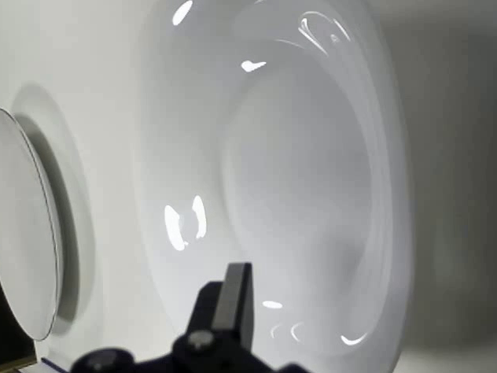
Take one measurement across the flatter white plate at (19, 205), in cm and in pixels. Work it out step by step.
Physical span: about 24.9 cm
Edge pixels: (1, 110), (42, 338)
Span in the image = sqrt((42 - 1)^2 + (338 - 110)^2) = 232 px
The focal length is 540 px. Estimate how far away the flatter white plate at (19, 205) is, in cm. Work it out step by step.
Depth = focal length * physical span / span in the image = 540 * 24.9 / 232 = 58.0 cm
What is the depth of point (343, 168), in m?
0.252
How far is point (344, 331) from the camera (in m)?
0.260
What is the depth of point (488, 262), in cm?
20.8
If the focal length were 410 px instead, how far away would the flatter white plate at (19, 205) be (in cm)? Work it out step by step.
Depth = focal length * physical span / span in the image = 410 * 24.9 / 232 = 44.0 cm
